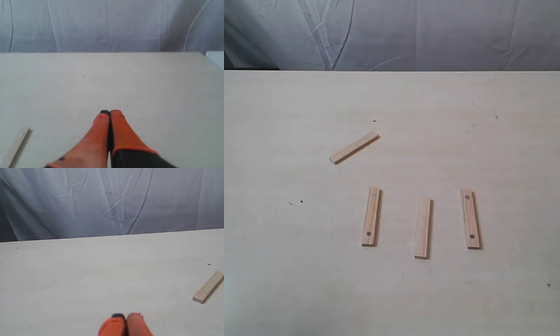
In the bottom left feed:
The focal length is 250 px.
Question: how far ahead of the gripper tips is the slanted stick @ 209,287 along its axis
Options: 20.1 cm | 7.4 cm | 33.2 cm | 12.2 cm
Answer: 33.2 cm

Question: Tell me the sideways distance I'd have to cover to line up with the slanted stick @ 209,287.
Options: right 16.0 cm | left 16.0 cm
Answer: right 16.0 cm

